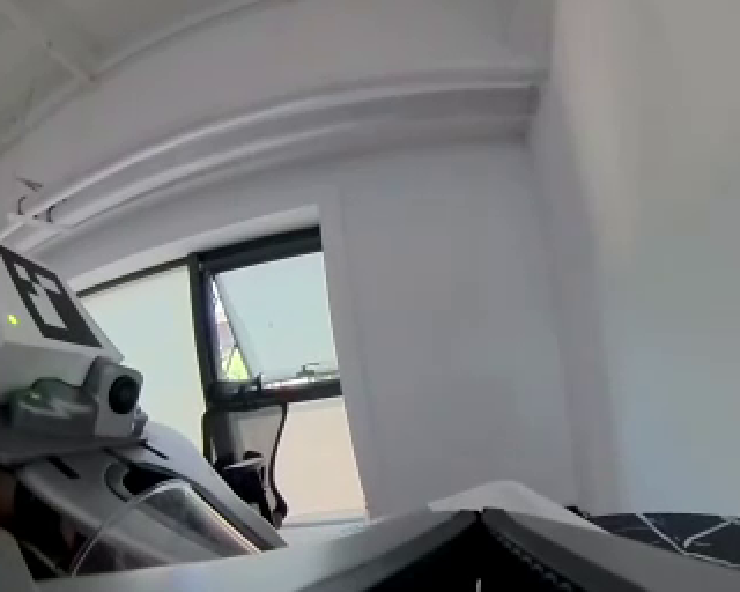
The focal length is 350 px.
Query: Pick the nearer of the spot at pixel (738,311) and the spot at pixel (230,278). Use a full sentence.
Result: Of the two, the spot at pixel (738,311) and the spot at pixel (230,278), the one nearest the camera is the spot at pixel (738,311).
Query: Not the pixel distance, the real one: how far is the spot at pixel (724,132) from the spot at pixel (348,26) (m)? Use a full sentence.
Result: A string stretched from the spot at pixel (724,132) to the spot at pixel (348,26) would measure 1.88 m.
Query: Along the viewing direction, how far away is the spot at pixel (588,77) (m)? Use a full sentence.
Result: Judging by eye, the spot at pixel (588,77) is 0.79 m from the camera.
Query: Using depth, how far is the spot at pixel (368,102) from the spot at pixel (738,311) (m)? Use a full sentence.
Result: The direct distance between the spot at pixel (368,102) and the spot at pixel (738,311) works out to 1.40 m.
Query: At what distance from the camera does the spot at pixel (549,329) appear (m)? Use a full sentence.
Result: The distance from the camera to the spot at pixel (549,329) is 1.41 m.
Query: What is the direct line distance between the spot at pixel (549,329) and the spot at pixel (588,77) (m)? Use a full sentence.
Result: The distance of the spot at pixel (549,329) from the spot at pixel (588,77) is about 1.03 m.
